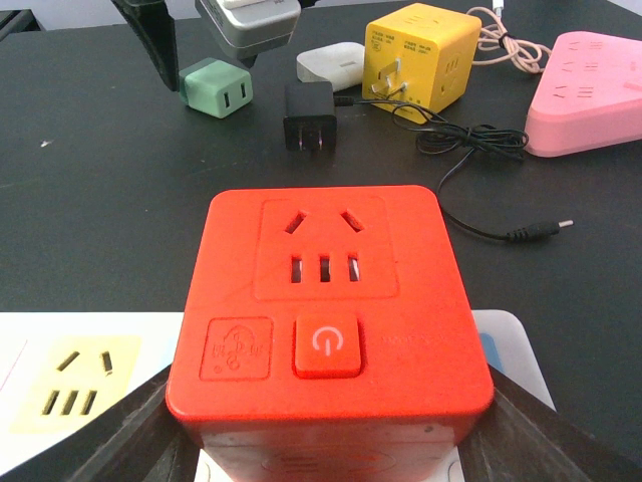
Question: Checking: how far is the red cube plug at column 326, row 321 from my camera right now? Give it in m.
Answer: About 0.076 metres from the camera.

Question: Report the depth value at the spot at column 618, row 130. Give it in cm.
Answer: About 24.4 centimetres.

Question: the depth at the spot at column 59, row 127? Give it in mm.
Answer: Looks like 301 millimetres.

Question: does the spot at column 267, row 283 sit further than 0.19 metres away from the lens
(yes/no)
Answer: No

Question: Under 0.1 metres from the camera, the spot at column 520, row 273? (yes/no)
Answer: No

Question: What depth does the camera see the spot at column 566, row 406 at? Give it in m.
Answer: It's 0.151 metres away.

